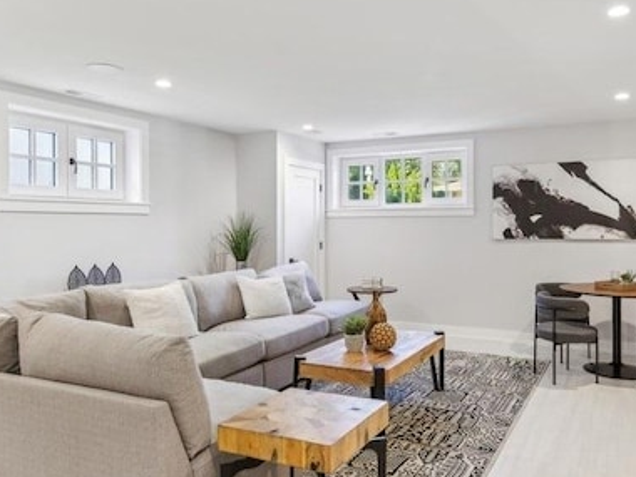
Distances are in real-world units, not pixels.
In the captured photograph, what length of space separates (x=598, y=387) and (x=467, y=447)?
5.60ft

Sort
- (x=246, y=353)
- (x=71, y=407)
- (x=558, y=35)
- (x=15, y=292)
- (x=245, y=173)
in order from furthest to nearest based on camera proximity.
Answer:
(x=245, y=173) > (x=15, y=292) > (x=246, y=353) > (x=558, y=35) > (x=71, y=407)

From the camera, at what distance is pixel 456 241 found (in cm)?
612

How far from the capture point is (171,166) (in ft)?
18.8

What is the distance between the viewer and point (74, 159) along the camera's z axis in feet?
16.4

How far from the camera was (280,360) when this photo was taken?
409 centimetres

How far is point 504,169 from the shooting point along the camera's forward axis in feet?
19.1

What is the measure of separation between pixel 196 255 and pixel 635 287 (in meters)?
4.22

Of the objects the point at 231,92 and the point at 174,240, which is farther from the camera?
the point at 174,240

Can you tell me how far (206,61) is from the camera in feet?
12.4

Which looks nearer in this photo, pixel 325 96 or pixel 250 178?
pixel 325 96

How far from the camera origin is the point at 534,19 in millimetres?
2878

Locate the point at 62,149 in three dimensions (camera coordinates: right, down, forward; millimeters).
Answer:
(-2096, -720, 4921)

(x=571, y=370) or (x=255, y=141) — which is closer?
(x=571, y=370)

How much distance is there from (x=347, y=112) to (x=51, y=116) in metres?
2.46

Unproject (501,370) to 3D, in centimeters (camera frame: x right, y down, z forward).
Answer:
(161, 116, 460)

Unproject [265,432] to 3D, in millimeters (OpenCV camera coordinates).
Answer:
(-181, 683, 1919)

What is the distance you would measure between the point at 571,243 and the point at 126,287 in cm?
419

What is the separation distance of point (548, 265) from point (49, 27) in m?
4.70

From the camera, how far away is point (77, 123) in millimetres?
5032

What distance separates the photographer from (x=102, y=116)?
5088 millimetres

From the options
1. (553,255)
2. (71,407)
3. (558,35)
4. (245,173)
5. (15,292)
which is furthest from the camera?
(245,173)

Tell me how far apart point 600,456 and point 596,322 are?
2780 mm
